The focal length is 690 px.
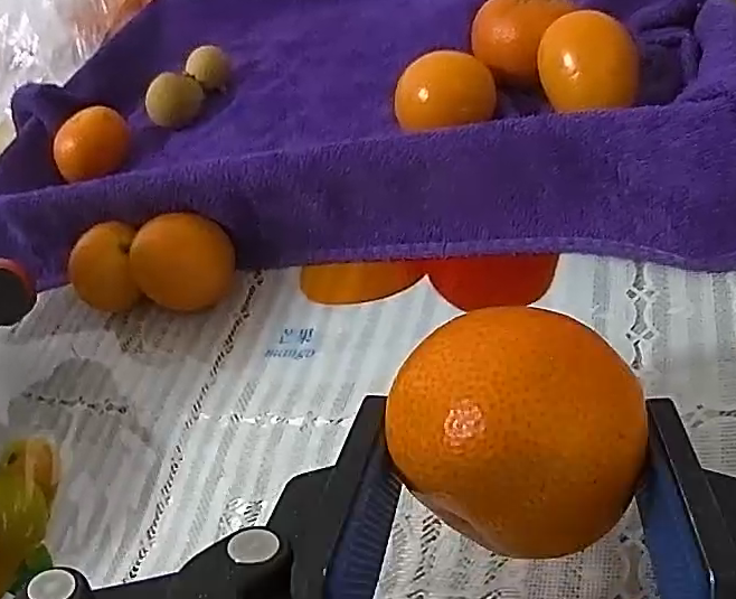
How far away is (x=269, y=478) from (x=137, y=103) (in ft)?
0.898

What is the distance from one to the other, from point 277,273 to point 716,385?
0.141 m

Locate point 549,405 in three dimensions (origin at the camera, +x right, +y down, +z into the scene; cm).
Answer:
(2.5, 1.5, 9.5)

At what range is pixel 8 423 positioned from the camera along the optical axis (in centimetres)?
22.9

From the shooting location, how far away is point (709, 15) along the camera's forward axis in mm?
183

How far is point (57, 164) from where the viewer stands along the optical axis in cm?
31.2

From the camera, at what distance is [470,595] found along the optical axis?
0.132 metres

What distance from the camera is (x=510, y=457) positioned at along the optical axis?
3.68 inches

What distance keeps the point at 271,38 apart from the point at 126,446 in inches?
9.71

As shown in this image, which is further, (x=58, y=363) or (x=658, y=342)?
(x=58, y=363)

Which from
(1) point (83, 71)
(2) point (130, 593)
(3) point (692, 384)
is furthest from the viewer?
(1) point (83, 71)

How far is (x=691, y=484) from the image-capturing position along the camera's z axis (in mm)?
86

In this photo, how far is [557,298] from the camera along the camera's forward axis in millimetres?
175

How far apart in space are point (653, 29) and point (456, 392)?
0.181 m

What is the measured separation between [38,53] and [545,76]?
1.335 ft

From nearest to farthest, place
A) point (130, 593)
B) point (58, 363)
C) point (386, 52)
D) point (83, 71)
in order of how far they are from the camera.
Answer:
1. point (130, 593)
2. point (58, 363)
3. point (386, 52)
4. point (83, 71)

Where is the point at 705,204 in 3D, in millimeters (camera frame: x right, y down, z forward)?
(80, -22, 149)

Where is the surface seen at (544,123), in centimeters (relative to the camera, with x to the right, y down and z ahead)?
(4.3, -4.4, 16.4)

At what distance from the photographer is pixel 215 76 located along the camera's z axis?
32.5cm

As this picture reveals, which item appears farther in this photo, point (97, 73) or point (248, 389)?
point (97, 73)

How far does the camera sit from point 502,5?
0.736ft

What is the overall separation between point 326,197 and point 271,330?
0.144ft

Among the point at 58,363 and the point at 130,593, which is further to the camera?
the point at 58,363
